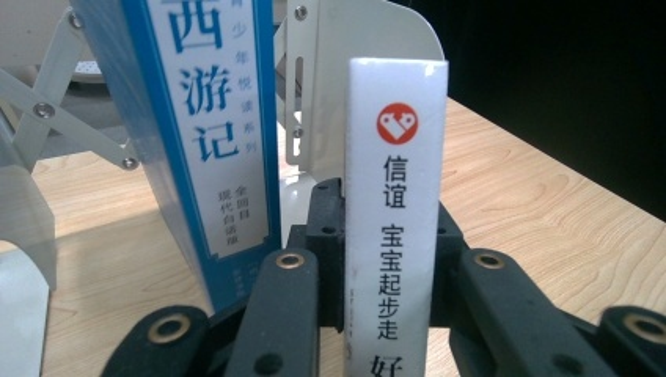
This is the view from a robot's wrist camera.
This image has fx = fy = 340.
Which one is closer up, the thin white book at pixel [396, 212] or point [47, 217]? thin white book at pixel [396, 212]
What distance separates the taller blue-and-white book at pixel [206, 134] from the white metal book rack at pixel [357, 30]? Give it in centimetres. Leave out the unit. 16.7
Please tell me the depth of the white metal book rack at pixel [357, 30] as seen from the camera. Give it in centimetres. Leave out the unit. 21.6
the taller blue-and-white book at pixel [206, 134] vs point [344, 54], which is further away point [344, 54]
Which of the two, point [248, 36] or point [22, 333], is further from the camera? point [22, 333]
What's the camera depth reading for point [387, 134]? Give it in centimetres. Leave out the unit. 6.4
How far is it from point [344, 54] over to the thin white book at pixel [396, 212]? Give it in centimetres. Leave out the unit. 19.1
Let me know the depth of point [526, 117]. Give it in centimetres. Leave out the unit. 105.4
